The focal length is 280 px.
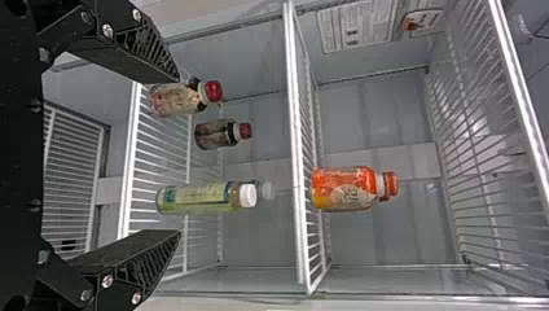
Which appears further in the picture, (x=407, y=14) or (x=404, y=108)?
(x=404, y=108)

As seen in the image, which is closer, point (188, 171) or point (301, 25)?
point (301, 25)

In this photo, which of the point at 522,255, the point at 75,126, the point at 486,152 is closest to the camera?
the point at 522,255

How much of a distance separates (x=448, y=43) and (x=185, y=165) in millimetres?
614

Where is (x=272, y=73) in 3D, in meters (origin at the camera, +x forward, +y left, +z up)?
(0.698, 0.016, 0.201)

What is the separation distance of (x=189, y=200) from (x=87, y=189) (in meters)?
0.586

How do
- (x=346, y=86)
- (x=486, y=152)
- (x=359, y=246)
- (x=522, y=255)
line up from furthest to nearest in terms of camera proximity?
(x=346, y=86)
(x=359, y=246)
(x=486, y=152)
(x=522, y=255)

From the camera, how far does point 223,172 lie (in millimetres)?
801

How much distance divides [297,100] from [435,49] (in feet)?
1.354

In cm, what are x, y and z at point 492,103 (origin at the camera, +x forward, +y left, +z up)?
(44.0, -33.8, 8.1)

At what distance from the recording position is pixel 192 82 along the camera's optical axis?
0.503m

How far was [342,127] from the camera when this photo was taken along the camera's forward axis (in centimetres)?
75.4

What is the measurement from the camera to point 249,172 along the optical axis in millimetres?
782

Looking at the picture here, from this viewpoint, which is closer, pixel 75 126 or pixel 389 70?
pixel 389 70

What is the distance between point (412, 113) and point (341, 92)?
190mm

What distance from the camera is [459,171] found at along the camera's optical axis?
1.932 feet

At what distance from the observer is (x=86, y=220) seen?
34.19 inches

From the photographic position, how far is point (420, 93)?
721 mm

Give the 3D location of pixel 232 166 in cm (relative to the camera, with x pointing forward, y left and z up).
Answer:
(79.8, 13.2, -3.5)

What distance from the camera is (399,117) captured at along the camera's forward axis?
2.379 feet

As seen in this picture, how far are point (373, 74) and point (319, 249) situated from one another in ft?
1.515

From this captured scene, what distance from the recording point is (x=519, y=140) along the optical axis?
387 mm

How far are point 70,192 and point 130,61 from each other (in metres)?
0.899
